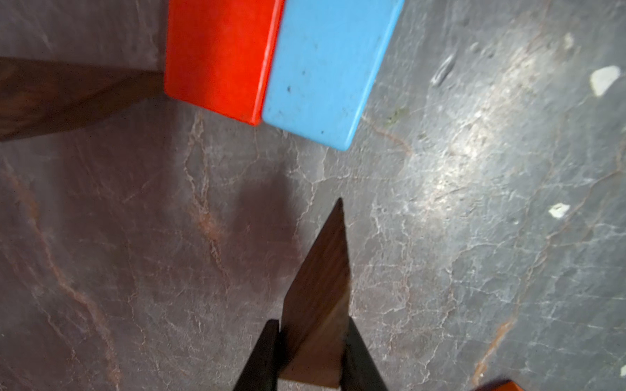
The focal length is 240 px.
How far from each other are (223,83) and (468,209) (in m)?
0.11

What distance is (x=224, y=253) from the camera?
0.13 metres

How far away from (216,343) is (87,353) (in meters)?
0.11

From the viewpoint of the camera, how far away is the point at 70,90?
71 mm

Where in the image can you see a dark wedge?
(317, 308)

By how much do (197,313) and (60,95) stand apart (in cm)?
12.4

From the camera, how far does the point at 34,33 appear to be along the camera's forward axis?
92 millimetres

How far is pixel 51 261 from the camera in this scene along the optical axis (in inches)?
5.53

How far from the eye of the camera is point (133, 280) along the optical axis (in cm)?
14.1

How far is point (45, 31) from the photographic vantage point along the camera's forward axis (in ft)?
0.30

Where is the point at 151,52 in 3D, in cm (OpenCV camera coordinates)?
(-6.3, -5.3, 9.2)

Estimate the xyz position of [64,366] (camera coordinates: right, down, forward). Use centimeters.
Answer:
(-19.7, 12.6, 18.2)

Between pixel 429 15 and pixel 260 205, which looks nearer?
pixel 429 15

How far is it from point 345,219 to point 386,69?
0.06 metres

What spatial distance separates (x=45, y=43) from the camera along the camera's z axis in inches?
3.68

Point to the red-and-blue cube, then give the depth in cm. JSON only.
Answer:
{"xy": [283, 60], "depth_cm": 6.4}

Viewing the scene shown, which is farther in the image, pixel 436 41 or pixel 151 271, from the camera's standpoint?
pixel 151 271

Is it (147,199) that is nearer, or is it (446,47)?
(446,47)

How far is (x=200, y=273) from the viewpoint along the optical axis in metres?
0.13
